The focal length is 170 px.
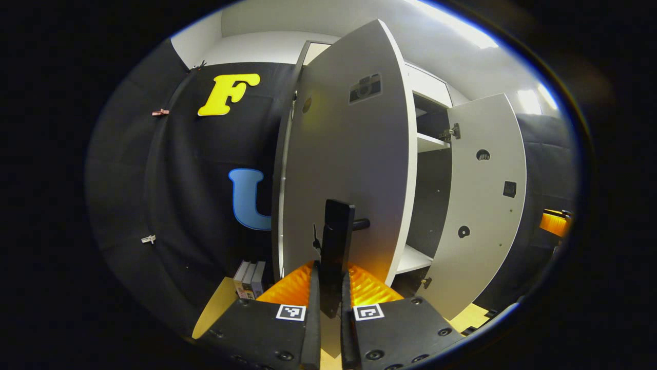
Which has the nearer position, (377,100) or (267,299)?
(267,299)

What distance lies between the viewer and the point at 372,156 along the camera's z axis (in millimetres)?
140

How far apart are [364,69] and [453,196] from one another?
0.435m

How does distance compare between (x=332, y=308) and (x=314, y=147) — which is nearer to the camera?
(x=332, y=308)

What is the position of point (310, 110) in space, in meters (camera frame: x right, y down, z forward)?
(-0.029, -0.145, 0.244)

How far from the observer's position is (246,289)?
38.0 cm

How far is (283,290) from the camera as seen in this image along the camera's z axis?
0.270 ft

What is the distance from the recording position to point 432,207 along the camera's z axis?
47.3 cm

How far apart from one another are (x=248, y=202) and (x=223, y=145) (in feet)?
0.978

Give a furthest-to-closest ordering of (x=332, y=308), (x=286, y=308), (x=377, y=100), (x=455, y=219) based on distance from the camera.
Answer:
(x=455, y=219) > (x=377, y=100) > (x=332, y=308) > (x=286, y=308)

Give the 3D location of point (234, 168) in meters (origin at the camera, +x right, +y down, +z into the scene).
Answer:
(-0.388, -0.088, 0.598)

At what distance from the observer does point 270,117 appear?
623 mm

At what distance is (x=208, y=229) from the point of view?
562 mm

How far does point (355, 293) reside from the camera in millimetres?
80

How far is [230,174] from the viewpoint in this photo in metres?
0.595

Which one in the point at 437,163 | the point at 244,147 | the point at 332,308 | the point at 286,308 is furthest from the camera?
the point at 244,147

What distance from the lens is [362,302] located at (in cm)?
6.9

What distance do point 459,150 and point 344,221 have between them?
0.460 meters

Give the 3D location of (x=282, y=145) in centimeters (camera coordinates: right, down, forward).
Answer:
(-8.8, -9.2, 30.0)

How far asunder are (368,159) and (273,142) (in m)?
0.592

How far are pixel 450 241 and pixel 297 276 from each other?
0.461 meters

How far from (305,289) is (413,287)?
1.959 feet

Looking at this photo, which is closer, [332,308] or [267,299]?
[267,299]
